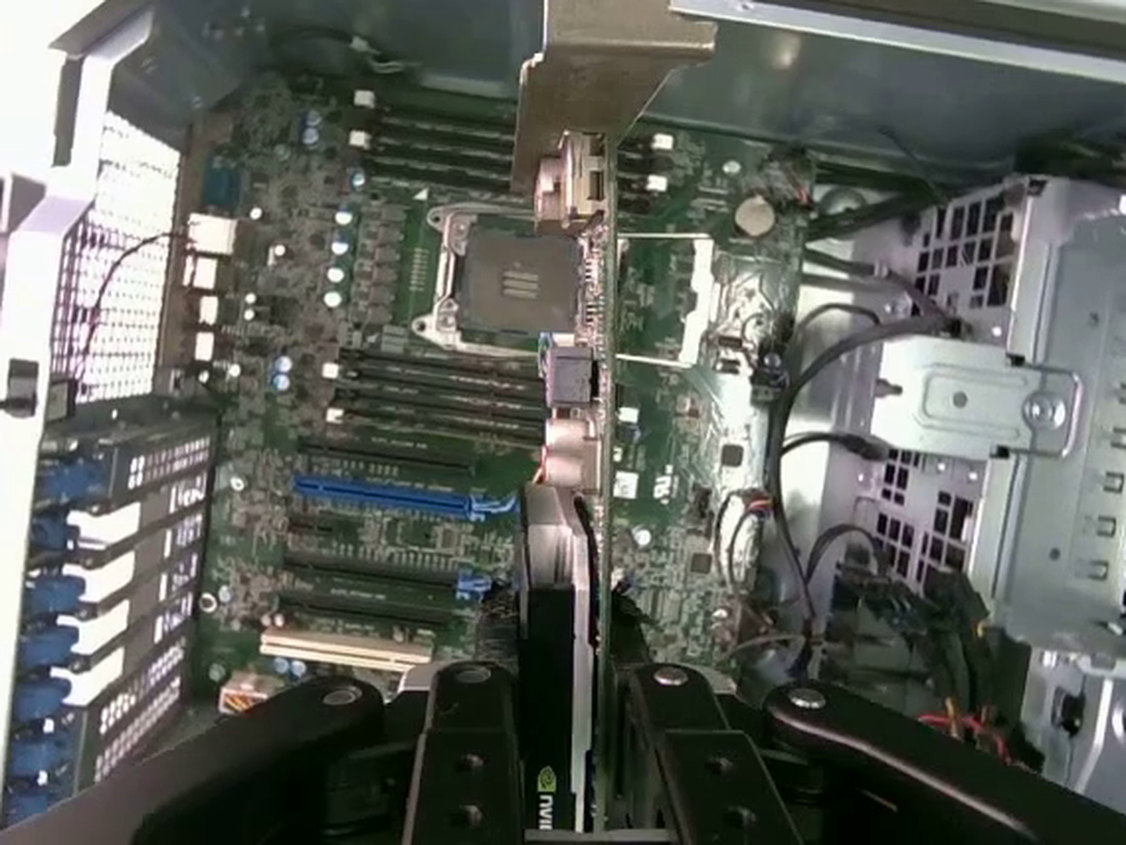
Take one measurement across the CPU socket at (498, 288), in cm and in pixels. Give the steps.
Physical size ≈ 7.5 cm
Edge pixels: (488, 356), (510, 209)
Size in pixels = √((510 - 488)² + (356 - 209)²) = 149 px
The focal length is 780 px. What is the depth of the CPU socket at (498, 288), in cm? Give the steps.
Depth = focal length × physical size / size in pixels = 780 × 7.5 / 149 = 39.3 cm
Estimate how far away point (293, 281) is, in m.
0.396
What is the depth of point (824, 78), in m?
0.295
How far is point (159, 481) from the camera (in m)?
0.335
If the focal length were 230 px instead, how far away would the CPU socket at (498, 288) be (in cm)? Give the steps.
Depth = focal length × physical size / size in pixels = 230 × 7.5 / 149 = 11.6 cm
